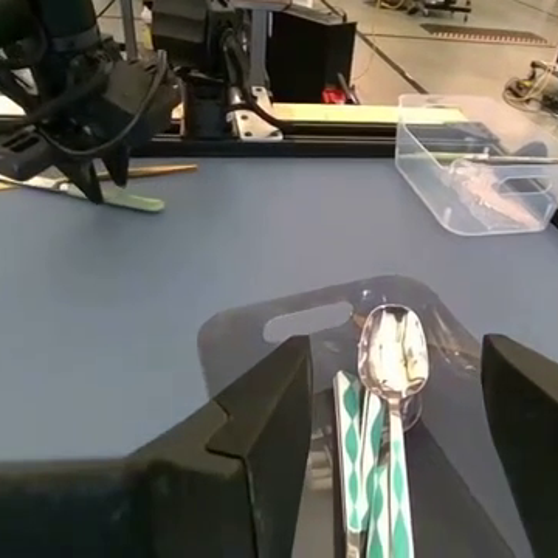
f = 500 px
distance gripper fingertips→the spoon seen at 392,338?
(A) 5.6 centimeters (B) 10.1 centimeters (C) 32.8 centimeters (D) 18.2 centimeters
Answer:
(D) 18.2 centimeters
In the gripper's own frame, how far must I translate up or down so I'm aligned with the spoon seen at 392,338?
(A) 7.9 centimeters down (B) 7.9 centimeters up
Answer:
(A) 7.9 centimeters down
